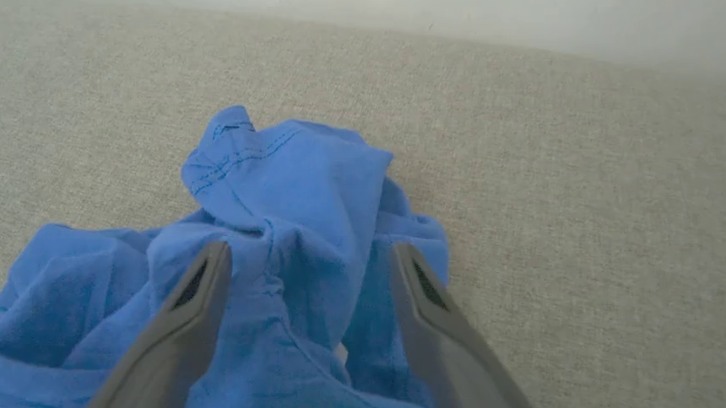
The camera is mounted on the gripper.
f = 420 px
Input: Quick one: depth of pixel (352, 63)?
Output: 294 millimetres
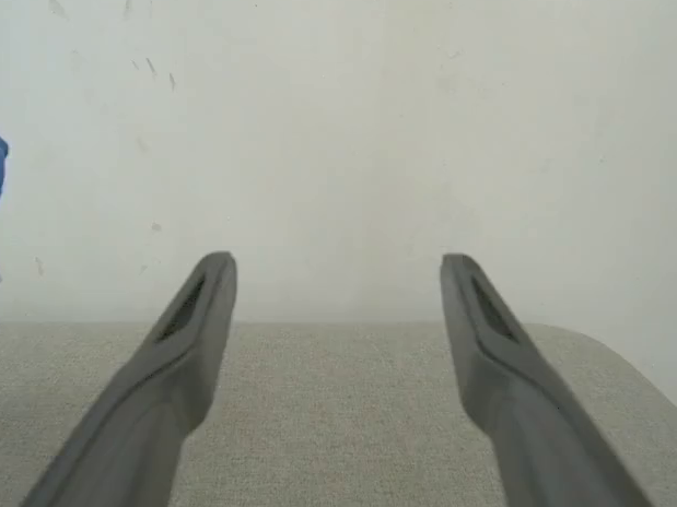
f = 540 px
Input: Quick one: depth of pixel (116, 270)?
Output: 573 millimetres
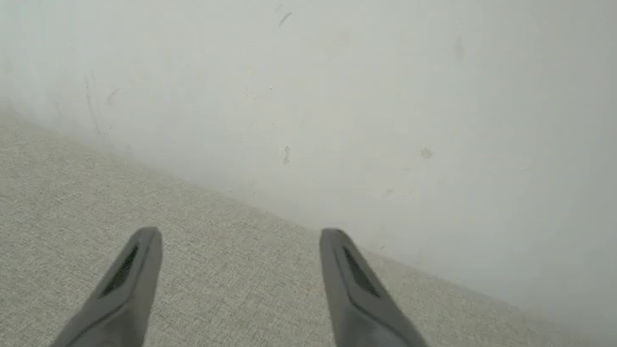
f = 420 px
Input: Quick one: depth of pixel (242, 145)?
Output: 440 millimetres
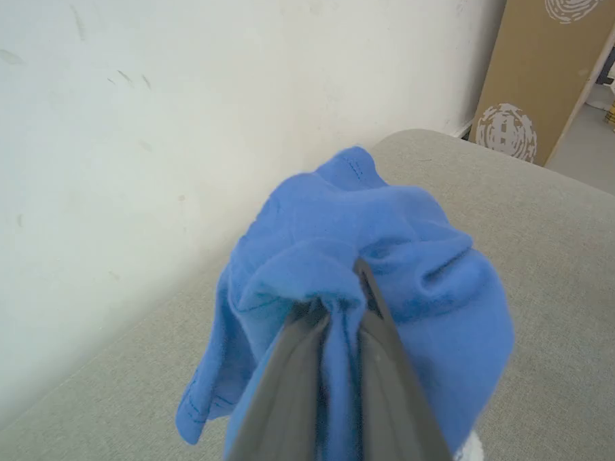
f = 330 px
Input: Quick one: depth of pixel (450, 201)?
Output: 458 millimetres
